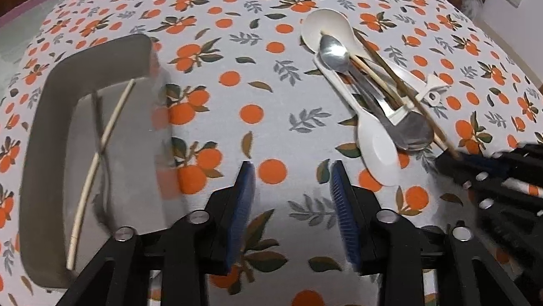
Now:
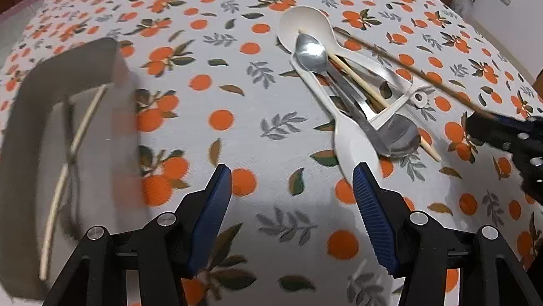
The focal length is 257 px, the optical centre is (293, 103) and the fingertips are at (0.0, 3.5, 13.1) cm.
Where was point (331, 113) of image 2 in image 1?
[354, 109]
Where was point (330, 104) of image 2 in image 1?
[353, 101]
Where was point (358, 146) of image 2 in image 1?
[379, 139]
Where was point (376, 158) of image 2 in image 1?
[395, 151]
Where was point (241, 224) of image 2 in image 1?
[273, 210]
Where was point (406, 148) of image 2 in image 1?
[421, 143]
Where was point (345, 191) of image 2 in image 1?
[368, 180]
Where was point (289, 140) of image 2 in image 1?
[315, 134]
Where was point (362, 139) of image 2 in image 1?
[382, 134]
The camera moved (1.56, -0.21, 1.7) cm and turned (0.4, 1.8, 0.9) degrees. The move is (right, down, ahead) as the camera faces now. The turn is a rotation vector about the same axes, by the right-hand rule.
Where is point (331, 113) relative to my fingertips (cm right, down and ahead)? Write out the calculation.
In image 1: (354, 109)
Lens distortion: small
Corrected for the turn = (354, 109) rotated by (-0.4, -1.8, -0.9) degrees = (346, 110)
Parallax in x = 346 − 331 = 15 px
Pixels from centre = 346 − 293 = 53 px
Depth = (focal length × move right − pixels from centre × move ahead) / parallax = (257 × 1.56 − 53 × 1.7) / 15 = (400.92 − 90.1) / 15 = 310.82 / 15 = 20.7 cm
Right of the camera = (x − centre x) × depth / focal length = (331 − 293) × 20.7 / 257 = 3.1 cm
Down from the camera = (y − centre y) × depth / focal length = (113 − 103) × 20.7 / 257 = 0.8 cm
From the fingertips = (right, down, depth) − fingertips = (3.1, 0.8, 20.7) − (0.0, 3.5, 13.1) = (3.1, -2.7, 7.6) cm
Between the fingers? no
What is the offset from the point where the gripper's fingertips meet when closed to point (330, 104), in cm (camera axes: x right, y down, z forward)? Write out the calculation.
In image 1: (353, 101)
Lens distortion: small
Corrected for the turn = (353, 101) rotated by (-0.4, -1.8, -0.9) degrees = (345, 102)
Parallax in x = 345 − 330 = 15 px
Pixels from centre = 345 − 293 = 52 px
Depth = (focal length × move right − pixels from centre × move ahead) / parallax = (257 × 1.56 − 52 × 1.7) / 15 = (400.92 − 88.4) / 15 = 312.52 / 15 = 20.8 cm
Right of the camera = (x − centre x) × depth / focal length = (330 − 293) × 20.8 / 257 = 3.0 cm
Down from the camera = (y − centre y) × depth / focal length = (104 − 103) × 20.8 / 257 = 0.1 cm
From the fingertips = (right, down, depth) − fingertips = (3.0, 0.1, 20.8) − (0.0, 3.5, 13.1) = (3.0, -3.4, 7.7) cm
Between the fingers? no
